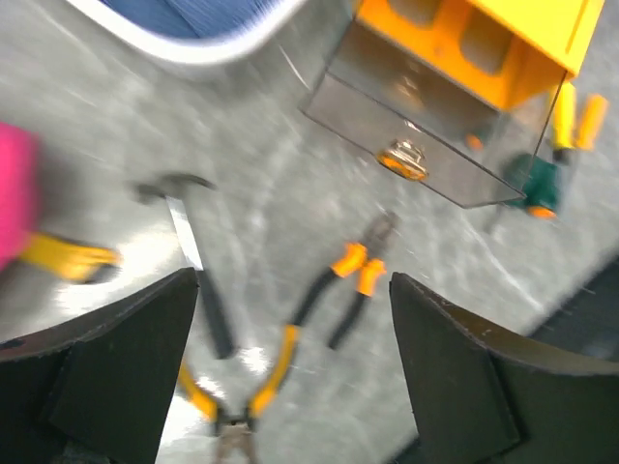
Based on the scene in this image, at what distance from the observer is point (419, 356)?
114 millimetres

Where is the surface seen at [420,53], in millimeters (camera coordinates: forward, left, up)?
(317, -95, 153)

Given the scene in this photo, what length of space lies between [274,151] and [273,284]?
12.6 cm

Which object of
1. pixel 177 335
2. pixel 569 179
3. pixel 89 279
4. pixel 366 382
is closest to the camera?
pixel 177 335

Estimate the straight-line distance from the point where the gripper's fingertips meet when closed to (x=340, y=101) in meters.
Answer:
0.147

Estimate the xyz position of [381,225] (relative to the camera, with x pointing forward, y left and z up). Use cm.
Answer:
(38.0, -7.4, 0.9)

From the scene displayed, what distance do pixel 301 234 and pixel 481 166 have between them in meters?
0.171

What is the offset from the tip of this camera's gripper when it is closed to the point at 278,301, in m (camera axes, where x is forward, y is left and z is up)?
(0.202, 0.022, -0.044)

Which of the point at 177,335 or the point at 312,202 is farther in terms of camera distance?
the point at 312,202

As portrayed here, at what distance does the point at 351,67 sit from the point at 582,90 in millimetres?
315

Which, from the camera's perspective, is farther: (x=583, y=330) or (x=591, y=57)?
(x=591, y=57)

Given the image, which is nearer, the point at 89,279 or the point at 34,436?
the point at 34,436

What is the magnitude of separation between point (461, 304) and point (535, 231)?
128mm

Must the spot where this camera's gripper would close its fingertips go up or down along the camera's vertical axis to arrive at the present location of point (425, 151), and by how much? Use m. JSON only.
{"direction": "up", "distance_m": 0.075}

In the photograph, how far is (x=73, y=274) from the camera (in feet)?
0.987

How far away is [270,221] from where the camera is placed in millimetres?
355

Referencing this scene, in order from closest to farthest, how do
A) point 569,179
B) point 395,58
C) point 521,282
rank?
point 395,58, point 521,282, point 569,179

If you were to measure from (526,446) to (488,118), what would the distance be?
34.0 centimetres

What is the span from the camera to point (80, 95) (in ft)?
1.065

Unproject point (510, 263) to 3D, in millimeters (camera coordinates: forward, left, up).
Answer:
(416, -223, -32)

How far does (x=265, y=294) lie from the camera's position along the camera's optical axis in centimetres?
34.9

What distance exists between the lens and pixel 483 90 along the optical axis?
1.087ft

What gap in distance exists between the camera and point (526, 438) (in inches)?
2.43

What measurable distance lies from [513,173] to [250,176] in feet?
0.726

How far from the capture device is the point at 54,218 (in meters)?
0.312

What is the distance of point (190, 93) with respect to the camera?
0.347m

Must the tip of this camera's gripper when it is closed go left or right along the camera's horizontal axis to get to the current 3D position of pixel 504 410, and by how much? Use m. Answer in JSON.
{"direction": "right", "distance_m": 0.040}
